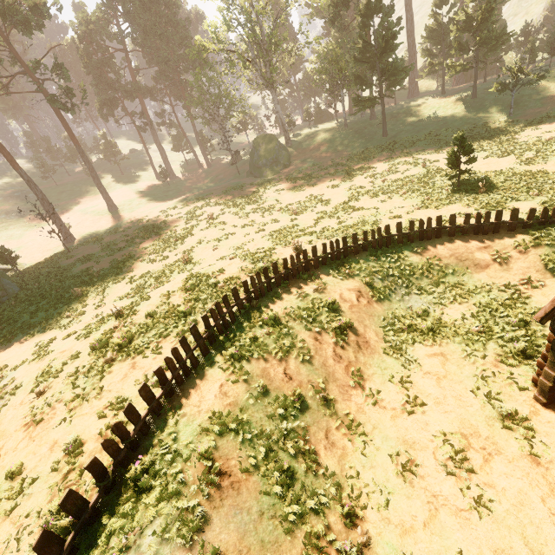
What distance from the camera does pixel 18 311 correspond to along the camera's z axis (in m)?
20.5

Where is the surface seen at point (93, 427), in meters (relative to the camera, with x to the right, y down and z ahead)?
(-5.27, 4.28, 7.93)

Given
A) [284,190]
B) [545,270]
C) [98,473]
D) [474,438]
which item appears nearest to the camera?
[98,473]

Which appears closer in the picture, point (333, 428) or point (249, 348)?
point (333, 428)

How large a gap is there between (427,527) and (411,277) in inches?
393

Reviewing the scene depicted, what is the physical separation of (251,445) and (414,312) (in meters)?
9.02

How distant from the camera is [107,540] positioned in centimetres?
543

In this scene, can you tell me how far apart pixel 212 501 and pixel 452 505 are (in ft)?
19.1

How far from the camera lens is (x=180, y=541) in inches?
215

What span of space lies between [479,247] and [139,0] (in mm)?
54561

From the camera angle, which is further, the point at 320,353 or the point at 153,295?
the point at 153,295

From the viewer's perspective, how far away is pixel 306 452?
26.4 ft

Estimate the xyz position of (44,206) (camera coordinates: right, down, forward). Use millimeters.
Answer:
(-27007, -8198, 32188)

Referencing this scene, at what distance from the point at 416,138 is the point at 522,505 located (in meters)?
34.9

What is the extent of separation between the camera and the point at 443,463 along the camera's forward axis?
754 centimetres

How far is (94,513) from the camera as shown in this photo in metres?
5.79

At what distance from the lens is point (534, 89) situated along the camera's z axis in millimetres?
30234

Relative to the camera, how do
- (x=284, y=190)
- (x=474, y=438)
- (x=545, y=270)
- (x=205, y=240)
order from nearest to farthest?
(x=474, y=438)
(x=545, y=270)
(x=205, y=240)
(x=284, y=190)

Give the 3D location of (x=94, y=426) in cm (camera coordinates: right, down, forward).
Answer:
(-526, 427, 796)

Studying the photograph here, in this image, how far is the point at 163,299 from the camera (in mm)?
13617

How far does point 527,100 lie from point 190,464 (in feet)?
142

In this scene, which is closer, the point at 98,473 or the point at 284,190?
the point at 98,473

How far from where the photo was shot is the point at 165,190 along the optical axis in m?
48.3
